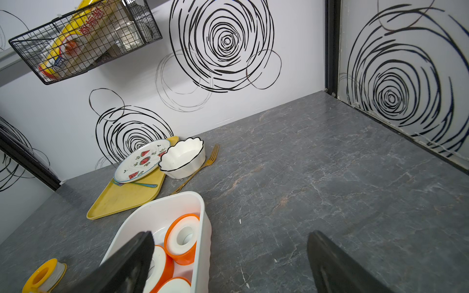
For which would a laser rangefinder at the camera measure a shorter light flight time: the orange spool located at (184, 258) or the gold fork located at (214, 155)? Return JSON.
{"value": "the orange spool"}
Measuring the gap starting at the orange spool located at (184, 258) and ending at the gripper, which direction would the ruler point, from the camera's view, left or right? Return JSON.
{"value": "right"}
